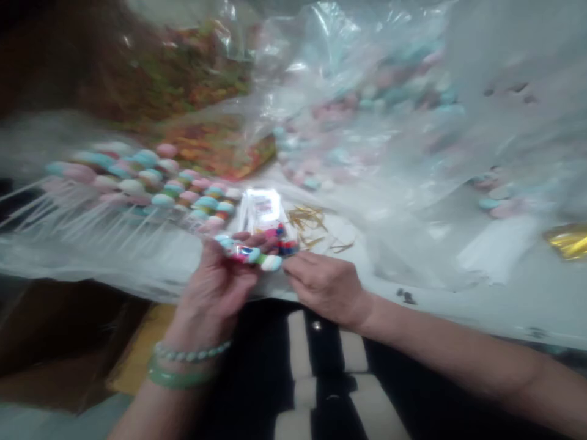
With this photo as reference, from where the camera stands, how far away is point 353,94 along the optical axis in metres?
0.314

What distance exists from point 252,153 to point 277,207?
0.467 feet

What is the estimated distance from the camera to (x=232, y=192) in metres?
0.364

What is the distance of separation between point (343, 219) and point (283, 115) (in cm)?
26.3

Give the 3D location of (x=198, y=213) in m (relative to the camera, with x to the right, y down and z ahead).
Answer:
(-0.155, -0.014, 0.335)

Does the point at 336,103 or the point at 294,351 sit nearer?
the point at 294,351

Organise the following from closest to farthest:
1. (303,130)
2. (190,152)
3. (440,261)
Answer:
1. (440,261)
2. (303,130)
3. (190,152)

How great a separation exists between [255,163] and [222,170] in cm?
6.3

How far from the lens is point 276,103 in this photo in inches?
13.63

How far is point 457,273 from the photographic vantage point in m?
0.283

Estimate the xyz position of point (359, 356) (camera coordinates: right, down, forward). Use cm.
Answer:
(7.2, 19.6, 20.2)

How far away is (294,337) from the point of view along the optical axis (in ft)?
0.772

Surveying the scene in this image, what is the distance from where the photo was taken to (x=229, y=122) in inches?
16.42

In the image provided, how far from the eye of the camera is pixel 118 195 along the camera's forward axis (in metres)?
0.305

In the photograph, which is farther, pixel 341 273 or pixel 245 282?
pixel 245 282

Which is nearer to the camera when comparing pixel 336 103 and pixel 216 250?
pixel 216 250

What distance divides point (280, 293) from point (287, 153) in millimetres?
314

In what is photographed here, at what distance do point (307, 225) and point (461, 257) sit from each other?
0.859 feet

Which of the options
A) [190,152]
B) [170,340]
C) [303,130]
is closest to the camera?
[170,340]

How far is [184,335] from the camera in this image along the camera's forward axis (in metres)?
0.206

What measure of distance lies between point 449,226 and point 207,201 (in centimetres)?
41.3

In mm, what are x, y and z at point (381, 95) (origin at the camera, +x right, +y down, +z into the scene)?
(146, -272, 312)

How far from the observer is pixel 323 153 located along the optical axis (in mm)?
344
